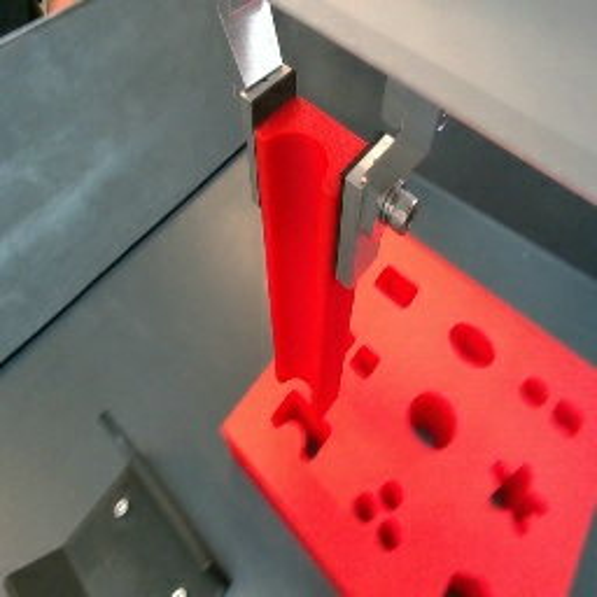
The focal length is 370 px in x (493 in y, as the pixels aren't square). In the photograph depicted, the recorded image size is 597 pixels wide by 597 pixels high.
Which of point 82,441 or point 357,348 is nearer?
point 357,348

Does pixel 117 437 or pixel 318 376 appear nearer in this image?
pixel 318 376

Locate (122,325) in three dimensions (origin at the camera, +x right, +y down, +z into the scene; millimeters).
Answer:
(-182, 22, 389)

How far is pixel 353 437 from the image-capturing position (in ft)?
0.899

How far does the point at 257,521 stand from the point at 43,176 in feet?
1.169

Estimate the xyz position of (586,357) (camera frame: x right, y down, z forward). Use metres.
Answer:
(0.285, 0.043, 0.349)

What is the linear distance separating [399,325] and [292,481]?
0.136m

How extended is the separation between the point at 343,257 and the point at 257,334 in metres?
0.257

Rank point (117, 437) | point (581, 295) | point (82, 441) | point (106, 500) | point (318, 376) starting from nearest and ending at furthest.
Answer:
point (318, 376), point (117, 437), point (106, 500), point (82, 441), point (581, 295)

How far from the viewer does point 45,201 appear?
0.396 m

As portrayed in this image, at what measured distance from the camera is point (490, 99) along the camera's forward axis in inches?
2.75

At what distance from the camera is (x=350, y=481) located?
260 millimetres

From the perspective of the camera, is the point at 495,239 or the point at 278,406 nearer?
the point at 278,406

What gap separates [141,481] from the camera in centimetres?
30.5

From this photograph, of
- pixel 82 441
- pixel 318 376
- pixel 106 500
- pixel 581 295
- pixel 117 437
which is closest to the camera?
pixel 318 376

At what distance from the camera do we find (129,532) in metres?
0.287

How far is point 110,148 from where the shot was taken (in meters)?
0.430

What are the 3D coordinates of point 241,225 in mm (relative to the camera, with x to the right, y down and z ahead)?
(-62, -68, 449)

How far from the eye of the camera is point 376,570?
23.4 centimetres

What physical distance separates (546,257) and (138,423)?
0.452 m

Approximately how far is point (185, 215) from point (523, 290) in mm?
398

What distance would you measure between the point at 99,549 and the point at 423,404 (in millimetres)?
273

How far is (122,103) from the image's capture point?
0.439 meters
